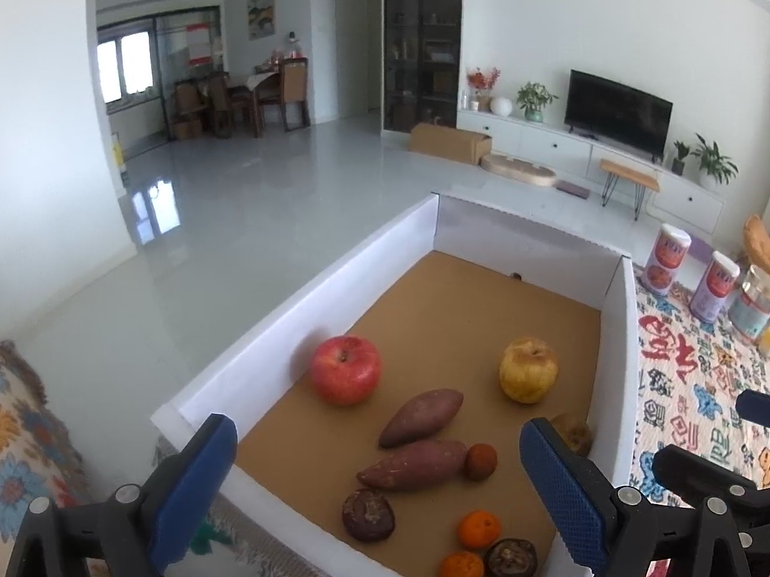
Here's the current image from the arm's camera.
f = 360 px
### Suppose a pointer is wrongly resting on the red apple near (346,364) instead of the yellow apple near (530,367). To fix it, should it slide left or right in the picture?
right

### In standard pixel coordinates, does the red apple near (346,364) have a larger x-coordinate than the yellow apple near (530,367)?
no

